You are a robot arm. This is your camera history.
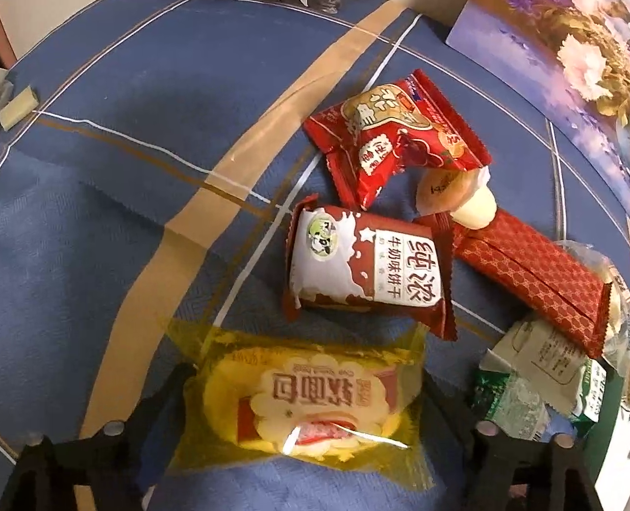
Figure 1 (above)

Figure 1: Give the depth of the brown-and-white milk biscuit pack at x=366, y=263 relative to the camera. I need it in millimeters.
124mm.
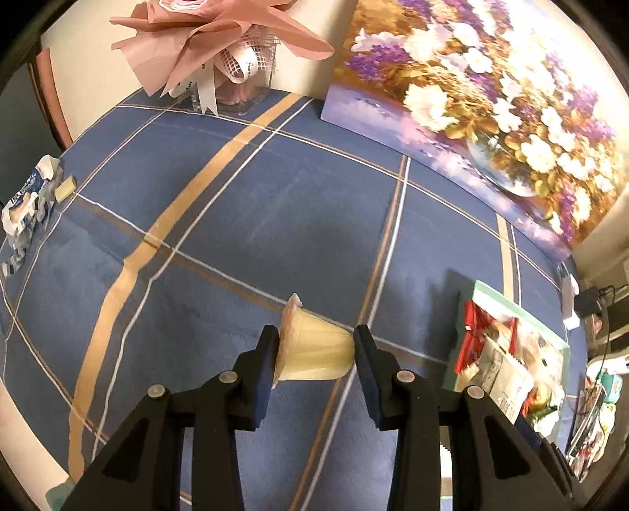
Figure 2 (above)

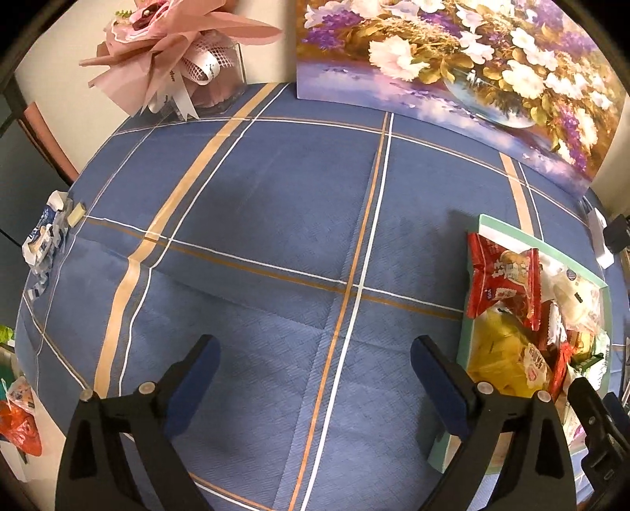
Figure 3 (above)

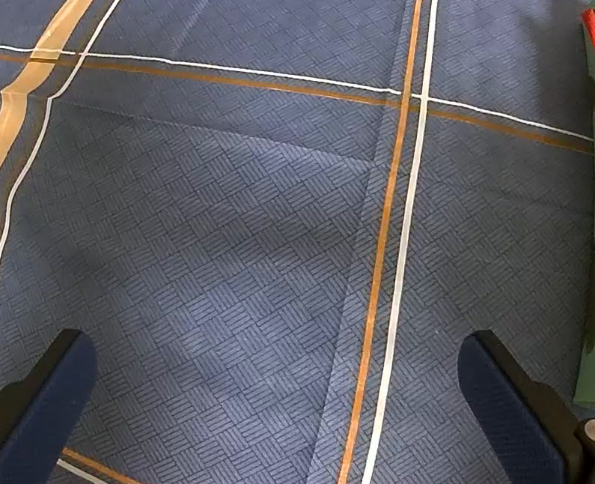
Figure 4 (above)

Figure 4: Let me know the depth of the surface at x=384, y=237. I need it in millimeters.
201mm.
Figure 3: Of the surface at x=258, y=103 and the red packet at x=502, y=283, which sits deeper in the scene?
The surface at x=258, y=103.
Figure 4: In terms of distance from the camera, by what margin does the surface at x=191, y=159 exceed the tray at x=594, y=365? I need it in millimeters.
59mm.
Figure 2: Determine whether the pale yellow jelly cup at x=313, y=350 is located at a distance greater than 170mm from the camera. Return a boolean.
False
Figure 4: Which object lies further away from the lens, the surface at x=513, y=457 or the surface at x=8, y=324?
The surface at x=8, y=324.
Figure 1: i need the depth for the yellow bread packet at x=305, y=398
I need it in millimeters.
82mm.
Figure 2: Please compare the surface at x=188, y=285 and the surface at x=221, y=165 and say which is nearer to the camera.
The surface at x=188, y=285.
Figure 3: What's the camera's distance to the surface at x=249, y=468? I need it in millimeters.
141mm.
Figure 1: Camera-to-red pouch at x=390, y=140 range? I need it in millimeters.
127mm.
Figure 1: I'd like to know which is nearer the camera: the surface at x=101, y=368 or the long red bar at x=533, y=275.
The surface at x=101, y=368.
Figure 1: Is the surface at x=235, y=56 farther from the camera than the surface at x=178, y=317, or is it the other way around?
The surface at x=235, y=56.
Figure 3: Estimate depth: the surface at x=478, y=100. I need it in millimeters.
232mm.
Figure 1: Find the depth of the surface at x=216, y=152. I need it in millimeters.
157mm.
